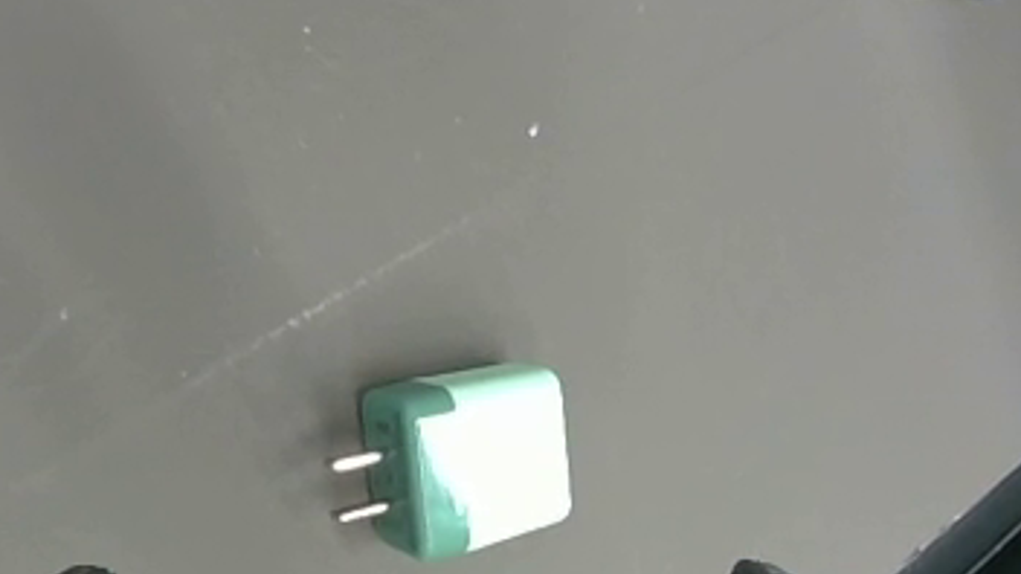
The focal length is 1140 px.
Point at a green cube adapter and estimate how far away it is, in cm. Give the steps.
Position in the image: (465, 462)
Opposite edges: (368, 473), (564, 451)
Apparent size = sqrt((564 - 368)**2 + (473 - 451)**2) = 197 px
Actual size ~ 4.9 cm
Depth = focal length * actual size / apparent size = 1140 * 4.9 / 197 = 28.4 cm
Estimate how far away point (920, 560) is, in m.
0.403
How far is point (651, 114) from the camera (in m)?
0.311
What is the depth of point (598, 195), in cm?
30.7
